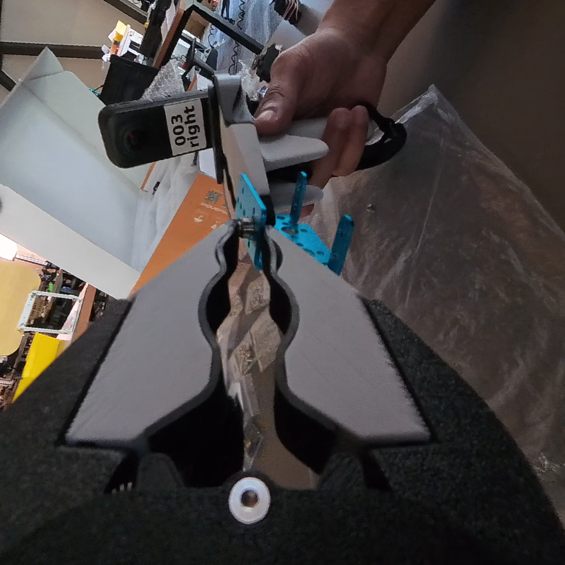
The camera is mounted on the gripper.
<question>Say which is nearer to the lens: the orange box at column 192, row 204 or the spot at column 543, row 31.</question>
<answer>The spot at column 543, row 31.</answer>
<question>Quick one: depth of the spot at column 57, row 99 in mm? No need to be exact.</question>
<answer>617 mm.</answer>
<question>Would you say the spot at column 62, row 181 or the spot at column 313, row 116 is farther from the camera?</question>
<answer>The spot at column 62, row 181.</answer>
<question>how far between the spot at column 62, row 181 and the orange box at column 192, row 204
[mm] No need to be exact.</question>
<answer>285 mm.</answer>
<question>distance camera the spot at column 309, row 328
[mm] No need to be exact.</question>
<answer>88 mm.</answer>
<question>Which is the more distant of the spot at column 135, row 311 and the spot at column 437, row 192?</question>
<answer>The spot at column 437, row 192.</answer>
